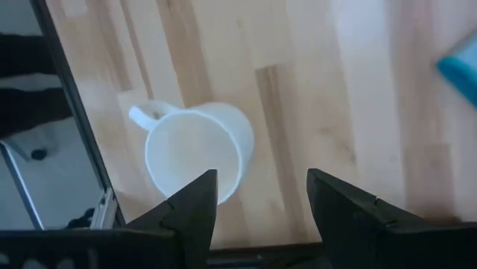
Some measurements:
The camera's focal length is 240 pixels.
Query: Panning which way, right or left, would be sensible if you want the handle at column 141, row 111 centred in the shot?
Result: left
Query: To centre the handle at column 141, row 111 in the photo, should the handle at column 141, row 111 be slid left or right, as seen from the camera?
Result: right
